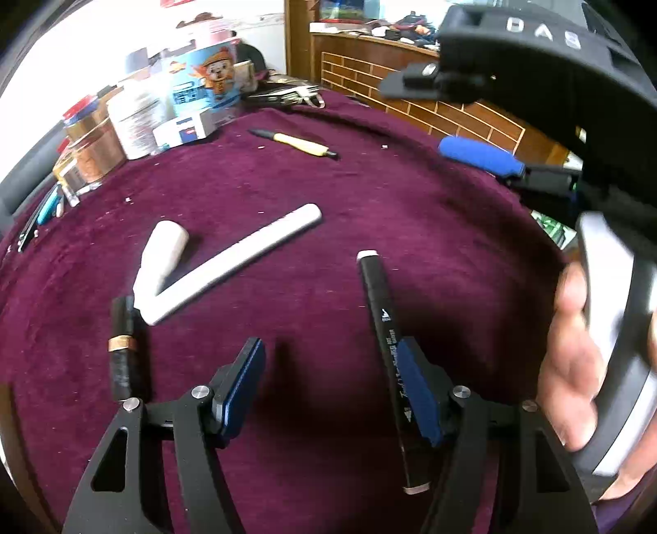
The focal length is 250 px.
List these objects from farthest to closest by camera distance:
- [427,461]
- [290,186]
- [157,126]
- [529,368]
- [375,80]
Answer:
[375,80], [157,126], [290,186], [529,368], [427,461]

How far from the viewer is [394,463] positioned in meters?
0.106

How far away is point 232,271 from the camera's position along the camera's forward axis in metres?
0.162

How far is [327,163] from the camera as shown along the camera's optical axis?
0.765 feet

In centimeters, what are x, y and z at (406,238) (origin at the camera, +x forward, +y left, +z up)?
(18.6, -5.9, 3.0)

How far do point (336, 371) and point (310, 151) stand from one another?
8.30 inches

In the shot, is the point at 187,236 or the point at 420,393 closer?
the point at 420,393

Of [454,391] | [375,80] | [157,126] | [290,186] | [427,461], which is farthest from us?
[375,80]

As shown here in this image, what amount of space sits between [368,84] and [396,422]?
1078 mm

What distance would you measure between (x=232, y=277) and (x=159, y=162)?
8.75 inches

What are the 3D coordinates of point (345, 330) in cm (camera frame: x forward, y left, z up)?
(14.7, -0.9, -3.1)

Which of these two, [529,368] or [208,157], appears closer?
[529,368]

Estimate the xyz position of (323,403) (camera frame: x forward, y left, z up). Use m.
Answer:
(0.124, 0.003, -0.068)

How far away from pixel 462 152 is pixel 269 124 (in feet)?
0.810

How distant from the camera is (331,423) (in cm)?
11.8

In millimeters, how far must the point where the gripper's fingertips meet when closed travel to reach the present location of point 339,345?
13

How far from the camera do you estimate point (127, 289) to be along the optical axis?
153 mm

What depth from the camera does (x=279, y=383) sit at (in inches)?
5.07

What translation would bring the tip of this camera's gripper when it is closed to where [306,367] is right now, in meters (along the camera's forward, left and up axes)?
(0.004, 0.013, -0.015)

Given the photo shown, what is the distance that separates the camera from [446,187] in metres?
0.218

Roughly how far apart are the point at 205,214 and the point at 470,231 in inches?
9.05

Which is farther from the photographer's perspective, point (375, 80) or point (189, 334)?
point (375, 80)

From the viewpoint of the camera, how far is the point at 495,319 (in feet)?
0.496

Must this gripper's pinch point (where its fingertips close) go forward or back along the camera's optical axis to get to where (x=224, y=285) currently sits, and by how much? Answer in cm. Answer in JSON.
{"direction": "forward", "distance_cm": 2.9}

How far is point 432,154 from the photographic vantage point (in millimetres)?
219

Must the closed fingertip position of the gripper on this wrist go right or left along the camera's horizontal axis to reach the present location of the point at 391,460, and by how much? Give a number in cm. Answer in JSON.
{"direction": "right", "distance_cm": 3.4}

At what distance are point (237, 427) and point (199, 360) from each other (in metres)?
0.081
